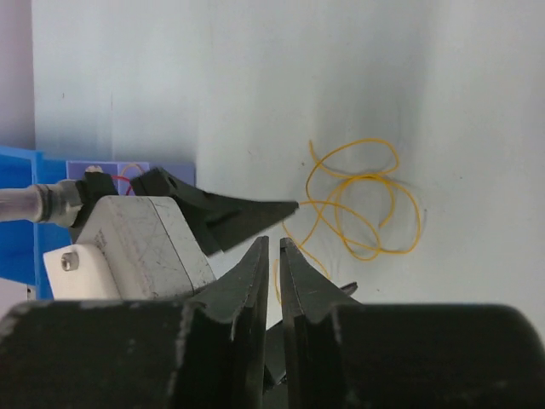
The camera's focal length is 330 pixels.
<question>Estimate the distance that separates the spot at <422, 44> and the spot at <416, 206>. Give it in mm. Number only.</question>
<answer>137</answer>
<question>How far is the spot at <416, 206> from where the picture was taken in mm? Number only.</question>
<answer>291</answer>
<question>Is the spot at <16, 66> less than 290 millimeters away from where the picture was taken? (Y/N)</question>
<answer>N</answer>
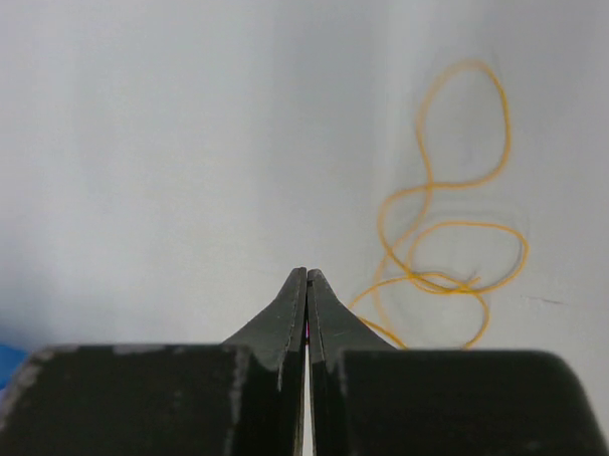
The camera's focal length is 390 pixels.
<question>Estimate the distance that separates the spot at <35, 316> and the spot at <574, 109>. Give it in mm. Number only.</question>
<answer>572</answer>
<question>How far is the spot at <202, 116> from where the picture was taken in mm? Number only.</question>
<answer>363</answer>
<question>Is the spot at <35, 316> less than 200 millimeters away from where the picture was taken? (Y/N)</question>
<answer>N</answer>
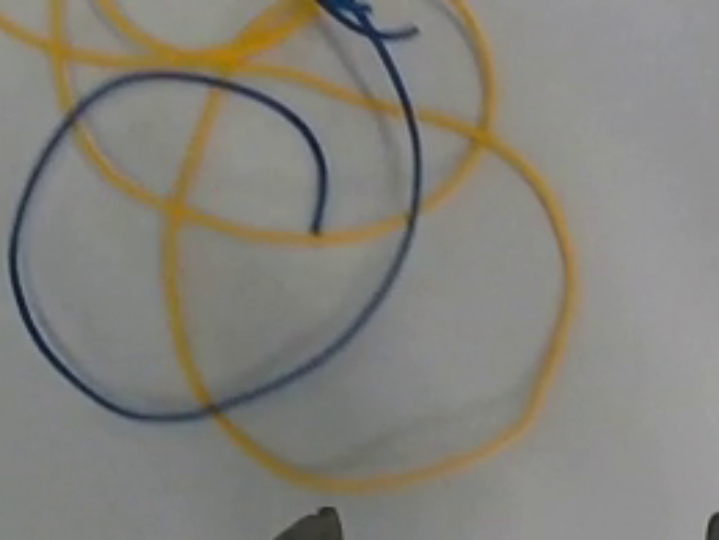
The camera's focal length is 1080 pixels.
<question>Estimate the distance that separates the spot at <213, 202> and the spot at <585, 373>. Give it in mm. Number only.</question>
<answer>92</answer>
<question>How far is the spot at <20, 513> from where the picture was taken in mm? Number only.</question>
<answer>254</answer>
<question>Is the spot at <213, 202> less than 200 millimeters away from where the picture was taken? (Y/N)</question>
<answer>N</answer>
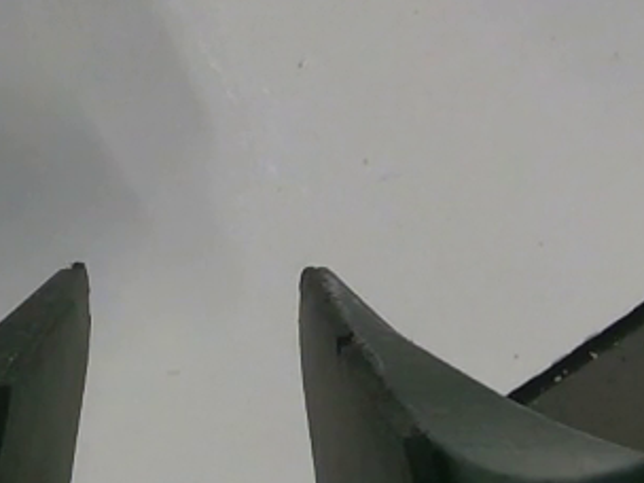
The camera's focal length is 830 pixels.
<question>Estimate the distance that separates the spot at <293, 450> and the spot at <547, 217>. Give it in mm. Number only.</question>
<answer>101</answer>
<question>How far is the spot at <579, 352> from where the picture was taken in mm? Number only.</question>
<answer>282</answer>
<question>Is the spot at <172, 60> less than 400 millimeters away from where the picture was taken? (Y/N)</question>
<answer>Y</answer>
